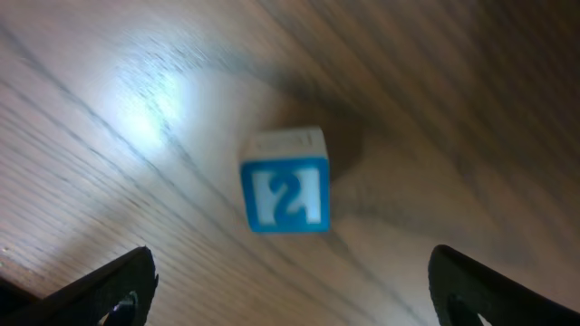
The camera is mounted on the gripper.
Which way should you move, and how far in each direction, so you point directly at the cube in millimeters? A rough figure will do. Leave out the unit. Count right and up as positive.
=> (-1, 31)
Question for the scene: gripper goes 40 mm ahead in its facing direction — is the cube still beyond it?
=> No.
